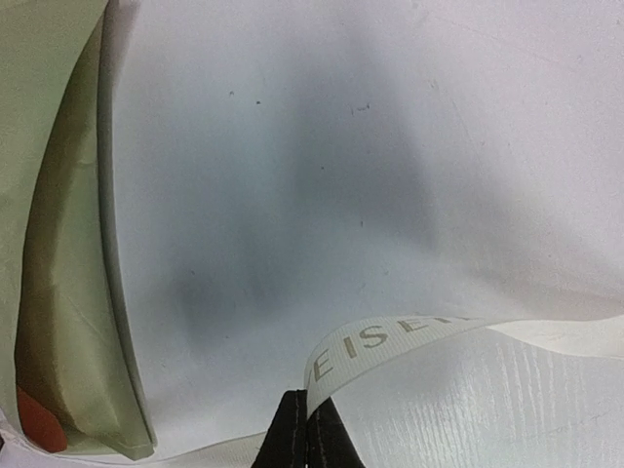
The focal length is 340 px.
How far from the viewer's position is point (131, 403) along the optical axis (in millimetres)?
130

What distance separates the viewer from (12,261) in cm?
9.2

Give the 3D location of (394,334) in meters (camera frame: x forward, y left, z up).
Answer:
(0.105, -0.030, -0.033)

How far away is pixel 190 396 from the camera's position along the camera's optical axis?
13.2 centimetres

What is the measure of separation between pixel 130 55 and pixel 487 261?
18.7 cm

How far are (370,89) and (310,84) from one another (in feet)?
0.07

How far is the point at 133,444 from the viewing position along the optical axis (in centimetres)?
12.3

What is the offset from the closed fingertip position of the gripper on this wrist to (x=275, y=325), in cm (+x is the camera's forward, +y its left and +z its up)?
(2.9, 1.3, 1.7)

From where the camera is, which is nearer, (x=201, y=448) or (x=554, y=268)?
(x=554, y=268)

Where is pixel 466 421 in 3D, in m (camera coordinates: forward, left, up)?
(0.105, -0.062, -0.072)

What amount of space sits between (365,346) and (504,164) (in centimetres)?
7.9

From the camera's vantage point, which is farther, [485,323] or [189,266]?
[189,266]

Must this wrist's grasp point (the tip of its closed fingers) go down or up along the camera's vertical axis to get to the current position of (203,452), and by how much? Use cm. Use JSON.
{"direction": "down", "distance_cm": 5.3}

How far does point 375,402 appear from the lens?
0.11 metres

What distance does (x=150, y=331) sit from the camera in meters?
0.14

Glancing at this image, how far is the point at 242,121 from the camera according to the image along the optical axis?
12.5 centimetres

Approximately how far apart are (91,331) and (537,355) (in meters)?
0.18

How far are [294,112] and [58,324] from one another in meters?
0.13

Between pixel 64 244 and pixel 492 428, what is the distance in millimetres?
190

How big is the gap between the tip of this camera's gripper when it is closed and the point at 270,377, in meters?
0.03

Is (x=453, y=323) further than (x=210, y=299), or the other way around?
(x=210, y=299)

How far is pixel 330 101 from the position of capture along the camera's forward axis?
11.7 centimetres

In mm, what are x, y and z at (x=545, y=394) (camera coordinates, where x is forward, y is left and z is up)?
(98, -94, -62)

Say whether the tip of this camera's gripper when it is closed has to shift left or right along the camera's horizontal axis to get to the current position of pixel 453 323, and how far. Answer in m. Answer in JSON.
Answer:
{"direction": "right", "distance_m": 0.050}

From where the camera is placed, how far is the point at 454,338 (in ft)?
0.35
